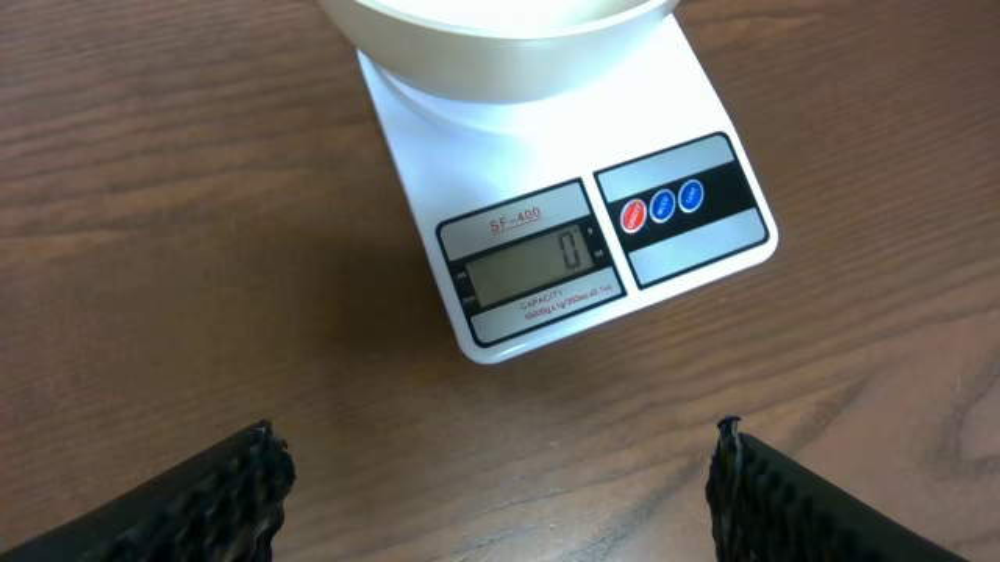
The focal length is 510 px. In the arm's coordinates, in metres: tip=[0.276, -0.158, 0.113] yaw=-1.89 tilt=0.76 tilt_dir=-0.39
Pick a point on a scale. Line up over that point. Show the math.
Scale: at (588, 205)
Spot straight below the gripper: (481, 448)
Gap right in the image ≈ 0.043 m
Gap up in the image ≈ 0.102 m
Image right, in the arm's axes = (cos(yaw), sin(yaw)) = (cos(-1.89), sin(-1.89)) = (-0.314, -0.949)
Image up, in the arm's axes = (-sin(yaw), cos(yaw)) = (0.949, -0.314)
Move = gap right × image right + gap up × image up = 0.043 × (-0.314, -0.949) + 0.102 × (0.949, -0.314) = (0.083, -0.073) m
Goal = tip + move = (0.276, -0.158) + (0.083, -0.073) = (0.359, -0.231) m
Length of the move = √(0.083² + (-0.073)²) = 0.111 m
Lined up already (within 0.02 m)? 0.111 ≥ 0.02, so no
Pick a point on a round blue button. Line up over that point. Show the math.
Round blue button: at (692, 189)
Spot straight below the gripper: (481, 448)
Gap right in the image ≈ 0.090 m
Gap up in the image ≈ 0.112 m
Image right, in the arm's axes = (cos(yaw), sin(yaw)) = (cos(-1.89), sin(-1.89)) = (-0.314, -0.949)
Image up, in the arm's axes = (-sin(yaw), cos(yaw)) = (0.949, -0.314)
Move = gap right × image right + gap up × image up = 0.090 × (-0.314, -0.949) + 0.112 × (0.949, -0.314) = (0.078, -0.121) m
Goal = tip + move = (0.276, -0.158) + (0.078, -0.121) = (0.354, -0.279) m
Length of the move = √(0.078² + (-0.121)²) = 0.144 m
Lined up already (within 0.02 m)? 0.144 ≥ 0.02, so no
